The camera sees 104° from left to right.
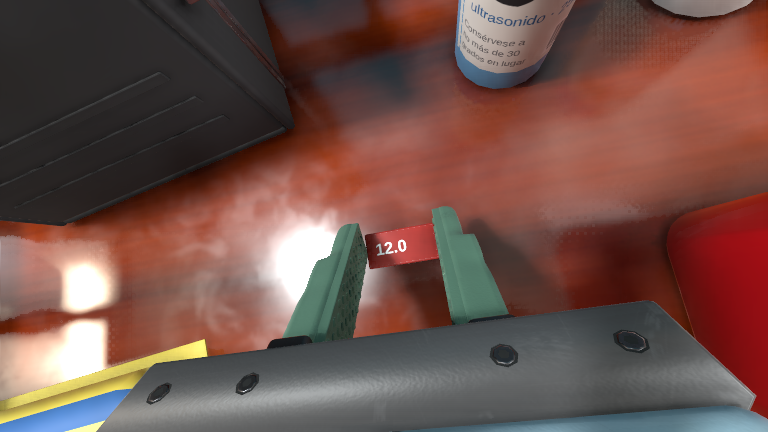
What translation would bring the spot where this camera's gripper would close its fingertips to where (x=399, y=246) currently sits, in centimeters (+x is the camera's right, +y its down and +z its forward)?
(0.1, 0.7, 0.0)

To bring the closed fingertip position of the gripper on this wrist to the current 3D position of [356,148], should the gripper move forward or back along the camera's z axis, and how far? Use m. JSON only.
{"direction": "forward", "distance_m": 0.051}

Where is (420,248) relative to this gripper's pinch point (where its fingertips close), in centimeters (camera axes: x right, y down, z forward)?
(1.1, 0.8, -0.1)

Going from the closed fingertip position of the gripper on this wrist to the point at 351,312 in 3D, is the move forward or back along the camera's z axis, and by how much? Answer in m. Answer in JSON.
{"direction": "back", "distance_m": 0.039}

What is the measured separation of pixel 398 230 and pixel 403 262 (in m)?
0.02

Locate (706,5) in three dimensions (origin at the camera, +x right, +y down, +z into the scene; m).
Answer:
(0.177, -0.116, 0.167)

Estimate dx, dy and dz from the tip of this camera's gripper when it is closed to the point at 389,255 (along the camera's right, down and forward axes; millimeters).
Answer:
(-4, 11, 1)

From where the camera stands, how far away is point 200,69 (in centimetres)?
13.9

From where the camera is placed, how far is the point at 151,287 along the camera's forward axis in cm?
21.6

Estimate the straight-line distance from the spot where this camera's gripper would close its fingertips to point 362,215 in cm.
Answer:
4.9

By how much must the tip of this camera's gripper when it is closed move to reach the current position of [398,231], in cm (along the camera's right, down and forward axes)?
(0.0, -0.1, 0.2)

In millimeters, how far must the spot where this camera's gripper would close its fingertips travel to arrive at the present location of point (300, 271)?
82

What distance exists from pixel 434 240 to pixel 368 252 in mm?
34

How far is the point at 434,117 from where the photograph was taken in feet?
0.65

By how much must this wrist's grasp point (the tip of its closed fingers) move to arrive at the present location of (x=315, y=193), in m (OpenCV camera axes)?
(-0.053, -0.024, 0.052)

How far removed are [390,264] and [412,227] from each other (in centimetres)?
2.2

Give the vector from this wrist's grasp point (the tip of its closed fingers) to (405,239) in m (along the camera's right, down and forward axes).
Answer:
(0.004, 0.003, 0.001)

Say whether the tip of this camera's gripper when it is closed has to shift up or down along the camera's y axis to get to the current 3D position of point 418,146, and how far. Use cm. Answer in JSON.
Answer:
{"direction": "up", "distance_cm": 5.3}

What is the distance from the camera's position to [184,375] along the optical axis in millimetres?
68

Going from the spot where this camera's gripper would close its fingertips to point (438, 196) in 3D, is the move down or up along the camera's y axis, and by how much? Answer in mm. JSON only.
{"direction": "up", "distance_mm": 21}
